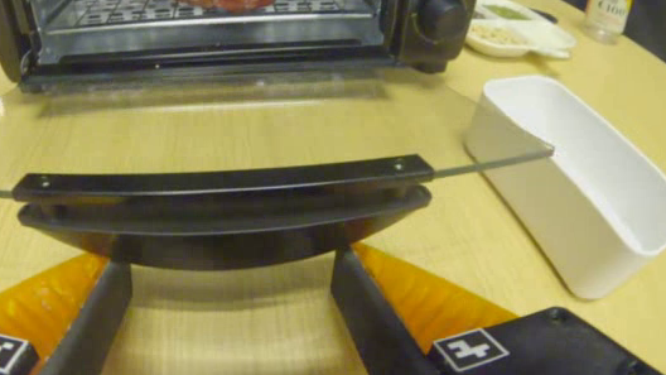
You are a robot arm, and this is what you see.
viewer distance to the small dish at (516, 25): 39 centimeters.
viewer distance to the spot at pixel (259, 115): 26 centimeters.
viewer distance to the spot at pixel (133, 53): 24 centimeters.
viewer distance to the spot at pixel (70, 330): 9 centimeters.
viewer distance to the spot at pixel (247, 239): 11 centimeters.
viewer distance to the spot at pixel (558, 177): 17 centimeters.
